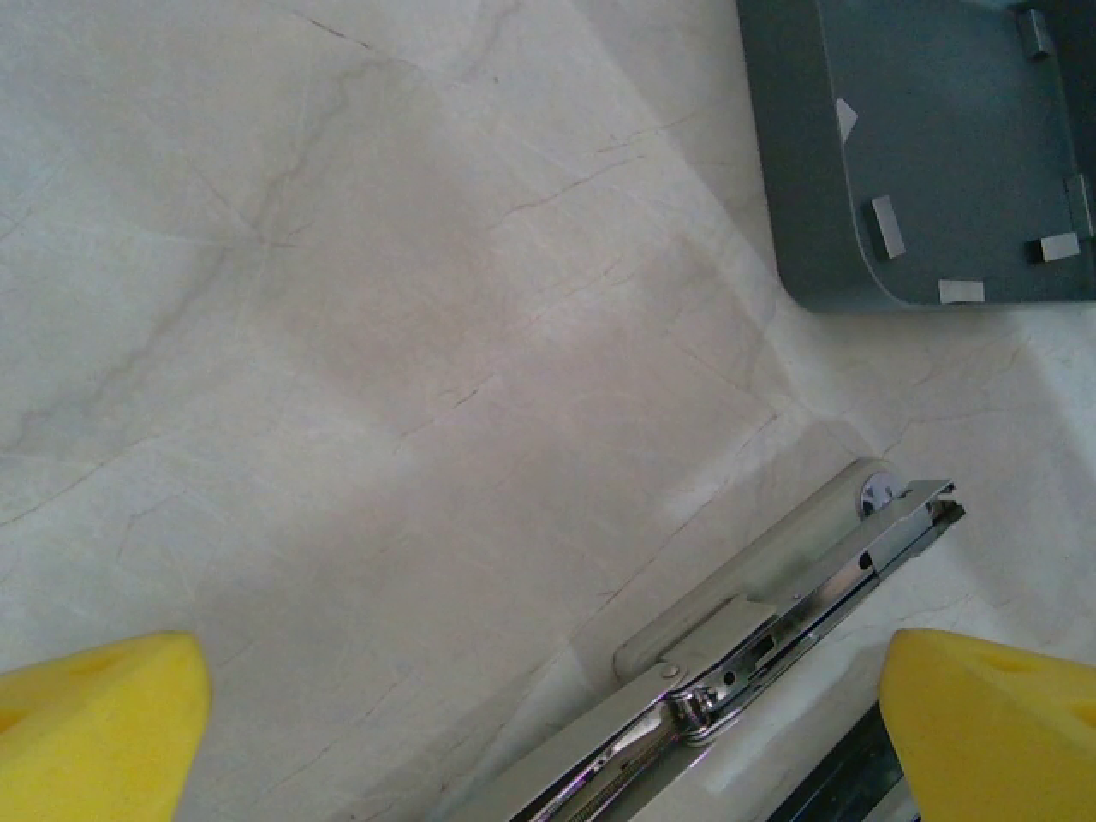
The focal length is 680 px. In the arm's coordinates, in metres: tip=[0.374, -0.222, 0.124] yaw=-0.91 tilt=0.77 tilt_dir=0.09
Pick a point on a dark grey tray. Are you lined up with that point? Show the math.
Dark grey tray: at (927, 206)
Where the gripper would land if it went straight down: (366, 602)
Error right in the picture ≈ 0.257 m
Error up in the picture ≈ 0.169 m
Picture right, in the arm's axes = (cos(yaw), sin(yaw)) = (cos(-0.91), sin(-0.91)) = (0.614, -0.790)
Picture up, in the arm's axes = (-sin(yaw), cos(yaw)) = (0.790, 0.614)
Move = error right · picture right + error up · picture up = 0.257 · (0.614, -0.790) + 0.169 · (0.790, 0.614) = (0.291, -0.099) m
New position = tip + move = (0.374, -0.222) + (0.291, -0.099) = (0.665, -0.321) m
Distance to move = √(0.291² + (-0.099)²) = 0.307 m
Lined up (within 0.02 m)? 0.307 ≥ 0.02, so no
